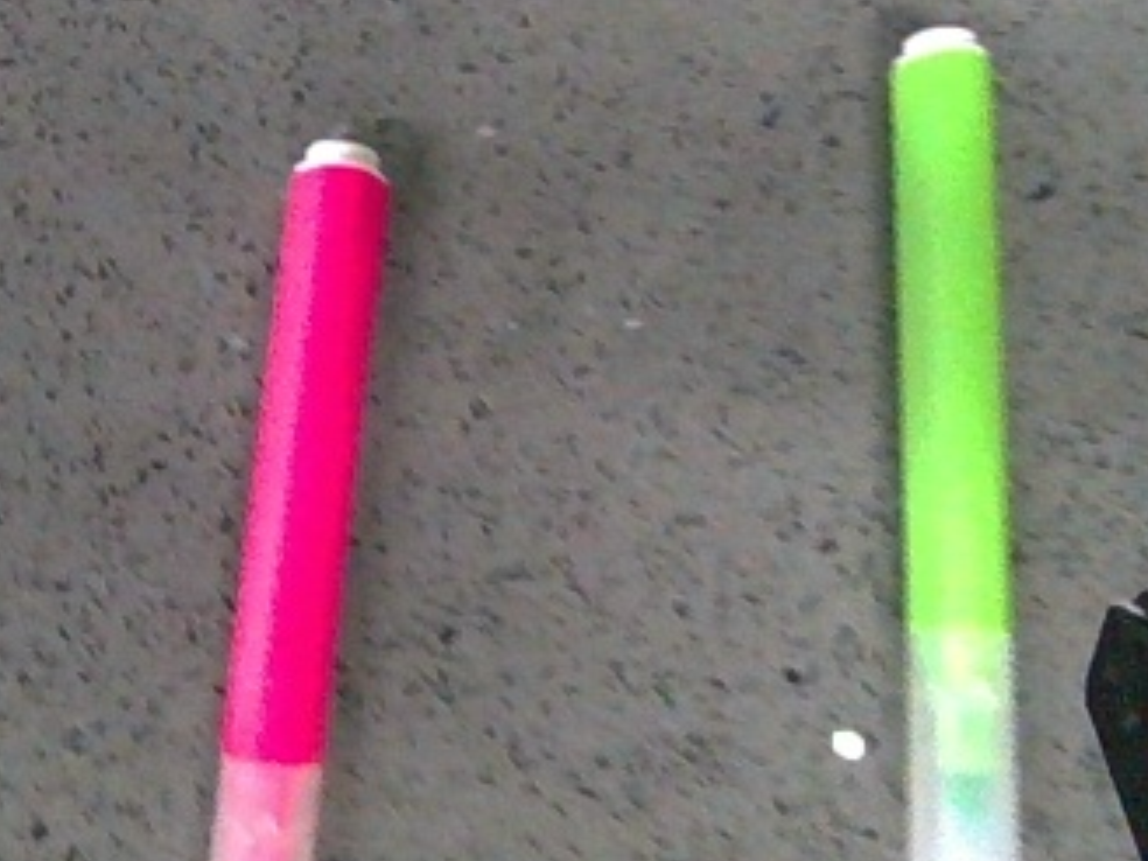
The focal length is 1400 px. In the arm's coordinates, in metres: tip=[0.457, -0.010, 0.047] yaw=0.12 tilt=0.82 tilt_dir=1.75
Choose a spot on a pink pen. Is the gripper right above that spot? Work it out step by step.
Pink pen: at (337, 194)
Spot straight below the gripper: (481, 685)
Error right in the image ≈ -0.021 m
Error up in the image ≈ 0.073 m
Image right, in the arm's axes = (cos(yaw), sin(yaw)) = (cos(0.12), sin(0.12)) = (0.993, 0.120)
Image up, in the arm's axes = (-sin(yaw), cos(yaw)) = (-0.120, 0.993)
Move = error right * image right + error up * image up = -0.021 * (0.993, 0.120) + 0.073 * (-0.120, 0.993) = (-0.030, 0.070) m
Goal = tip + move = (0.457, -0.010) + (-0.030, 0.070) = (0.427, 0.060) m
Distance to move = sqrt((-0.030)^2 + 0.070^2) = 0.076 m
Lined up (within 0.02 m)? 0.076 >= 0.02, so no
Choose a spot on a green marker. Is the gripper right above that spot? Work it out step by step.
Green marker: at (936, 89)
Spot straight below the gripper: (481, 685)
Error right in the image ≈ 0.074 m
Error up in the image ≈ 0.092 m
Image right, in the arm's axes = (cos(yaw), sin(yaw)) = (cos(0.12), sin(0.12)) = (0.993, 0.120)
Image up, in the arm's axes = (-sin(yaw), cos(yaw)) = (-0.120, 0.993)
Move = error right * image right + error up * image up = 0.074 * (0.993, 0.120) + 0.092 * (-0.120, 0.993) = (0.062, 0.100) m
Goal = tip + move = (0.457, -0.010) + (0.062, 0.100) = (0.519, 0.090) m
Distance to move = sqrt(0.062^2 + 0.100^2) = 0.118 m
Lined up (within 0.02 m)? 0.118 >= 0.02, so no
